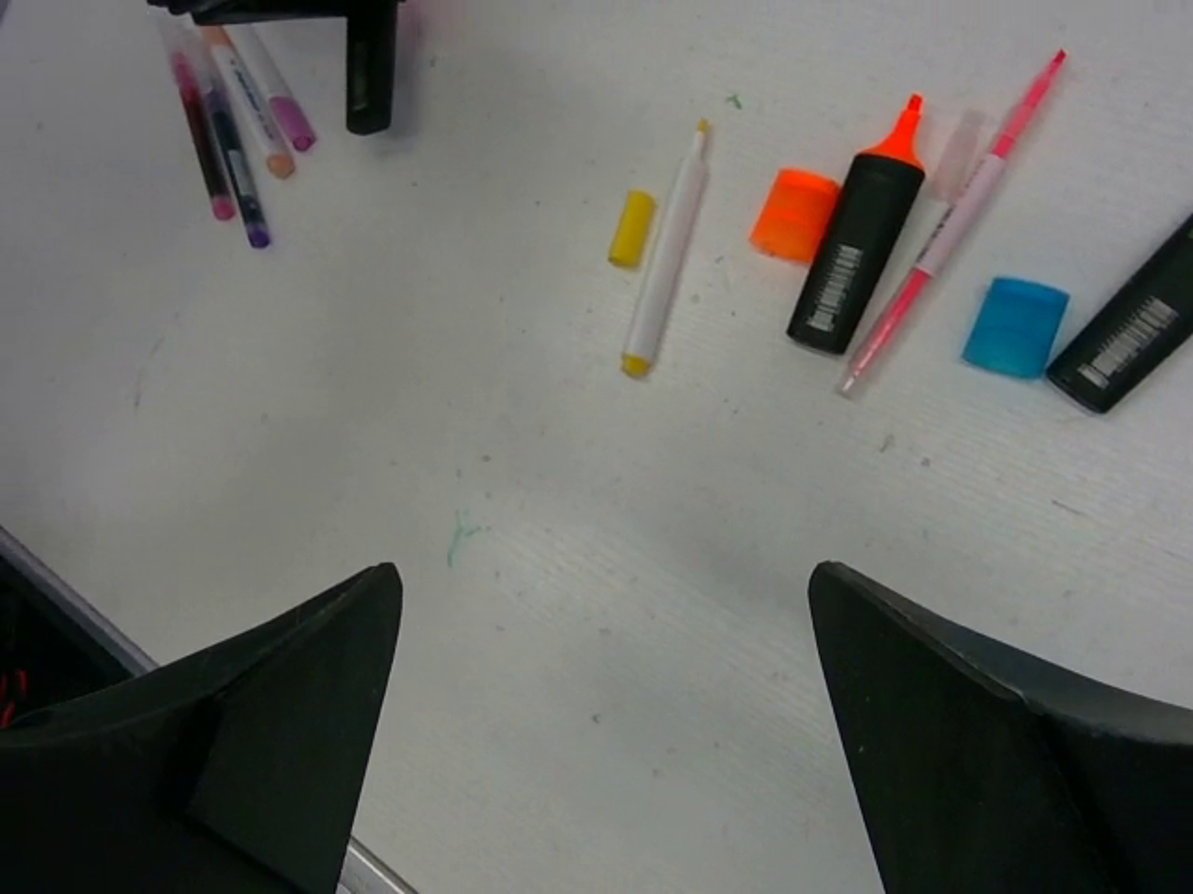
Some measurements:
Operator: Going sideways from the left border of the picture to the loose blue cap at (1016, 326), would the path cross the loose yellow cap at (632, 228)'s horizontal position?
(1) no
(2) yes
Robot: 2
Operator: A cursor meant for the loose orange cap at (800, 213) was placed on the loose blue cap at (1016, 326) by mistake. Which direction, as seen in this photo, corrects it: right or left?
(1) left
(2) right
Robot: 1
